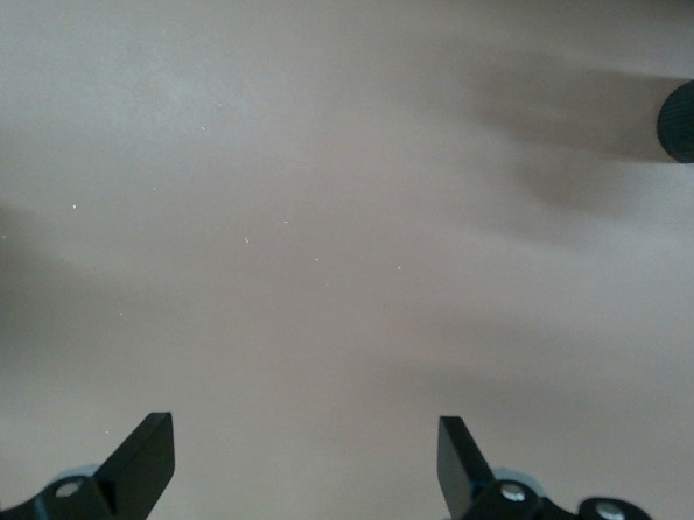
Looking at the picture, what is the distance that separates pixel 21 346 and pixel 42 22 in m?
0.404

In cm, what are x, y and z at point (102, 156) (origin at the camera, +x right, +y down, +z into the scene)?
(-29.8, -12.6, 54.1)

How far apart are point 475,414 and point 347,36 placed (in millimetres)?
495

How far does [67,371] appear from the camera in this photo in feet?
1.930

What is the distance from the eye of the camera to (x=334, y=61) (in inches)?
20.51

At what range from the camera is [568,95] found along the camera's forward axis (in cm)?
52.4

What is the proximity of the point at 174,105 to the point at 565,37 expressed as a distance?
18.05 inches

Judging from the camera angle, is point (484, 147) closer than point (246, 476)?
Yes

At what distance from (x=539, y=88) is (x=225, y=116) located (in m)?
0.368

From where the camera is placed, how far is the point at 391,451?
602 millimetres

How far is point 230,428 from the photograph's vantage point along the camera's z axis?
599 millimetres

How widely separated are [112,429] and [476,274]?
52.6 cm

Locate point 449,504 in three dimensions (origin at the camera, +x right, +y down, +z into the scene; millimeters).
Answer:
(31, 74, 135)

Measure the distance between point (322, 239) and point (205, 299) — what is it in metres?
0.167

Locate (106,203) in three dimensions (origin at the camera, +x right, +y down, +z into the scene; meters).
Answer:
(-0.297, -0.070, 0.551)

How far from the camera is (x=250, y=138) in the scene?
1.760ft

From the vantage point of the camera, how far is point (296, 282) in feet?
1.856

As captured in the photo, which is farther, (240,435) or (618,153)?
(240,435)

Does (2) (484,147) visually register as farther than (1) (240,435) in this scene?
No

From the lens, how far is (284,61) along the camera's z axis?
0.521m

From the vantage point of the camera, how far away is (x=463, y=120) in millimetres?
531
